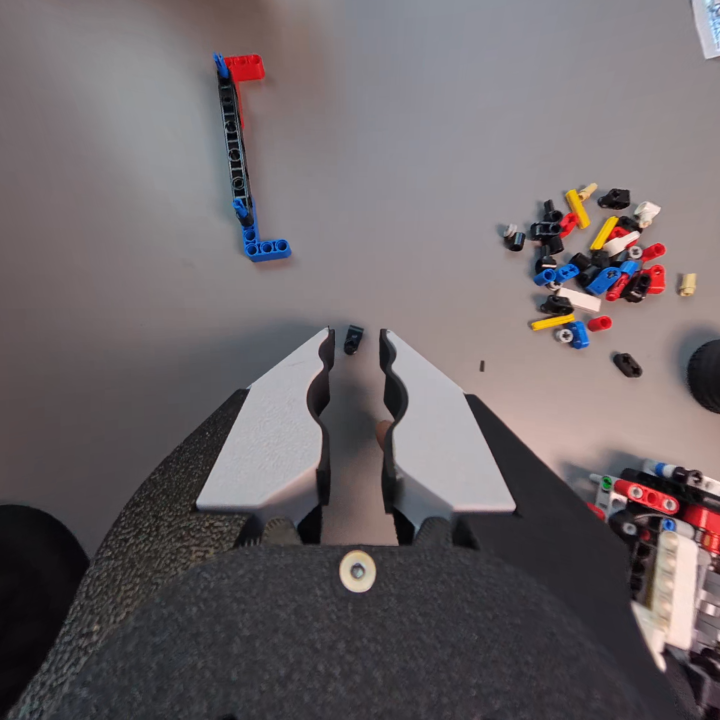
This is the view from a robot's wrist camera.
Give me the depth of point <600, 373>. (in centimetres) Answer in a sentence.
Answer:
Point <600, 373> appears at a camera distance of 17.0 cm.
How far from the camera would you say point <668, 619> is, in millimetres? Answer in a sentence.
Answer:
Point <668, 619> lies at roughly 113 mm from the camera.
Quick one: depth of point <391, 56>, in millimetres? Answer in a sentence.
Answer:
Point <391, 56> lies at roughly 186 mm from the camera.
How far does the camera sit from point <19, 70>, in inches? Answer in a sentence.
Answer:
Measured from the camera, point <19, 70> is 6.9 in away.
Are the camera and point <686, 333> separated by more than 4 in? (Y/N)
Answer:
Y.
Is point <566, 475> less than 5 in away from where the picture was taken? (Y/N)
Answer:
N.
